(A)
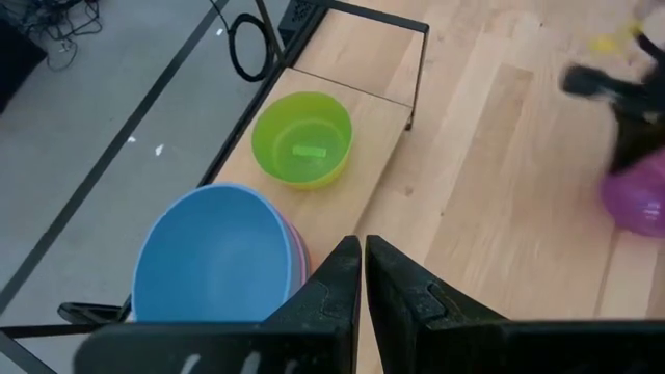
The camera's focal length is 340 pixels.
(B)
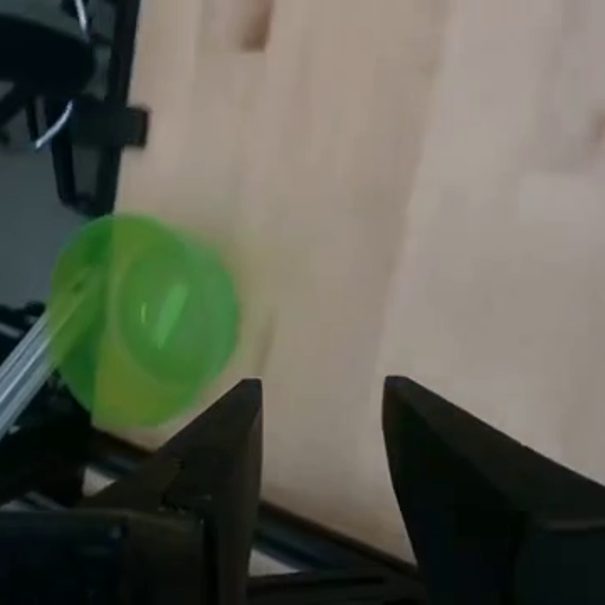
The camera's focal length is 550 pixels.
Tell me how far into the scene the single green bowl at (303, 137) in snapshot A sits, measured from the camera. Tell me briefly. Looks like 441 mm.
